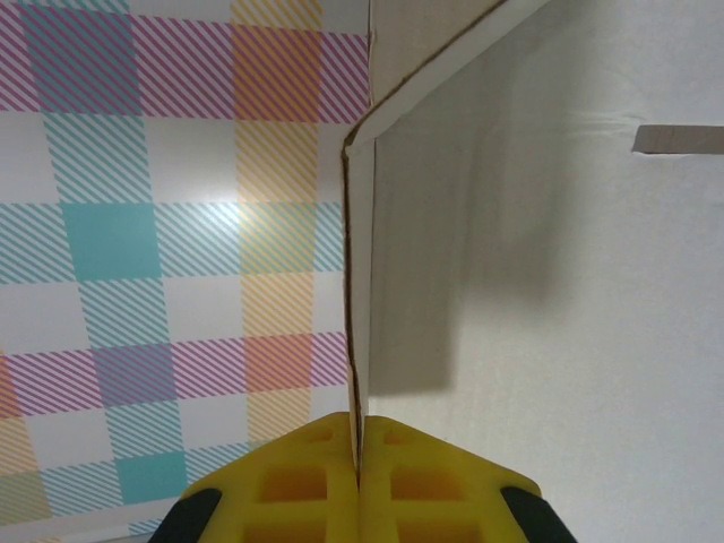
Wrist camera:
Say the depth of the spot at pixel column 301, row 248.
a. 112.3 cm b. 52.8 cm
b
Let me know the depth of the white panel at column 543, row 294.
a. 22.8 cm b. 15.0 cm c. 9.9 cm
b
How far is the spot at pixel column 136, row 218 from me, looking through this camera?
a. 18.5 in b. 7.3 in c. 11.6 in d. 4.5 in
a
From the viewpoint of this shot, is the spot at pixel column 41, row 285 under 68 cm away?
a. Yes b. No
a
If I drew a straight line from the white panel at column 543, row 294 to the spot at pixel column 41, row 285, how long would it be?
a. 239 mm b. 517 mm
b
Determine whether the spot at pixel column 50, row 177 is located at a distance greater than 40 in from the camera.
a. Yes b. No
b
